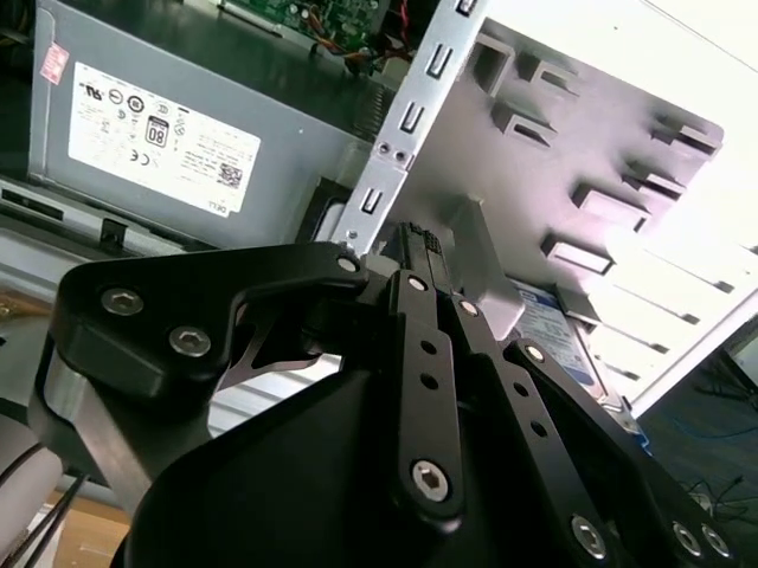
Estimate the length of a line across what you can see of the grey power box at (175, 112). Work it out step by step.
Real span ~ 13.3 cm
Opposite edges: (37, 59), (350, 181)
Span in pixels = sqrt((350 - 37)**2 + (181 - 59)**2) = 336 px
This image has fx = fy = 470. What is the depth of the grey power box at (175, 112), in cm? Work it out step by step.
Distance from the camera = focal length * real span / span in pixels = 470 * 13.3 / 336 = 18.6 cm
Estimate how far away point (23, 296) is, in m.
0.438
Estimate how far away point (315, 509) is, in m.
0.061
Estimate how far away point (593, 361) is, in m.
0.338
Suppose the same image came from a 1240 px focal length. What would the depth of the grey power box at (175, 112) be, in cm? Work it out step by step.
Distance from the camera = focal length * real span / span in pixels = 1240 * 13.3 / 336 = 49.1 cm
